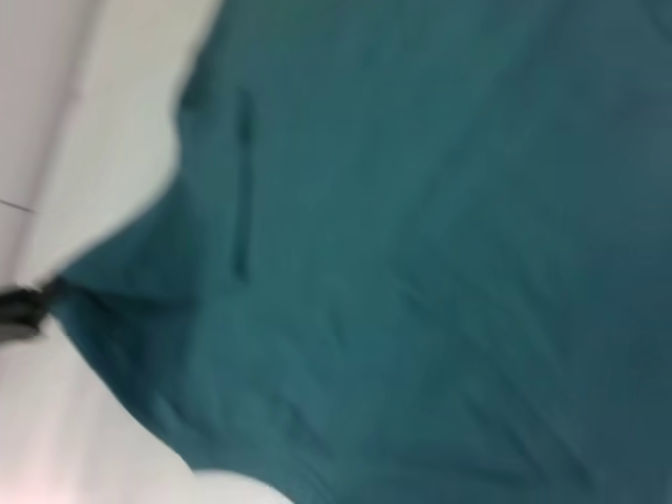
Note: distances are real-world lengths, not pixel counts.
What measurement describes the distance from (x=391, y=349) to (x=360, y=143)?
15.2cm

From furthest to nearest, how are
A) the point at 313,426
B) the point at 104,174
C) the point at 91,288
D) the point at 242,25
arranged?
1. the point at 104,174
2. the point at 242,25
3. the point at 91,288
4. the point at 313,426

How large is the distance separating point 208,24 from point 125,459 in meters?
0.445

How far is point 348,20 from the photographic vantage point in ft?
1.639

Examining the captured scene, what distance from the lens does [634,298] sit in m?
0.278

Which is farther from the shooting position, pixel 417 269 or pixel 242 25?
pixel 242 25

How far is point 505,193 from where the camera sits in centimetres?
34.2

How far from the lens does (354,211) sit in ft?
1.391

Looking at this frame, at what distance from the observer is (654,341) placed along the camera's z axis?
0.268 metres

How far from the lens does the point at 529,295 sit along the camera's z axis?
0.314 metres

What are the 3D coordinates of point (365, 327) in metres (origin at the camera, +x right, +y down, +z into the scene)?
(0.014, 0.044, 0.386)

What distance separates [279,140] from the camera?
1.681 feet

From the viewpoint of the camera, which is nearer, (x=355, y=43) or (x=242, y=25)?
(x=355, y=43)

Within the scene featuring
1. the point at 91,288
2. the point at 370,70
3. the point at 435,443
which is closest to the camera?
the point at 435,443

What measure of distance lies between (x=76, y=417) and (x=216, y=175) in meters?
0.278

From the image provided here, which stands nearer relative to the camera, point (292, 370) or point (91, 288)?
point (292, 370)

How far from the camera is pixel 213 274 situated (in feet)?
1.697

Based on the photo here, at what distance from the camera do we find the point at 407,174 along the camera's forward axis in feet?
1.308

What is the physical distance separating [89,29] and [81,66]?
0.205ft

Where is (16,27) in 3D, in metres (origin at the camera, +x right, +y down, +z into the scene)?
(-0.460, -0.319, 0.905)

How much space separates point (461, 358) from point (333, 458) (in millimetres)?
102

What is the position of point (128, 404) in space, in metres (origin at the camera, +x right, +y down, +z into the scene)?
(-0.177, 0.125, 0.533)

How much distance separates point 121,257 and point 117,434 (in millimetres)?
153
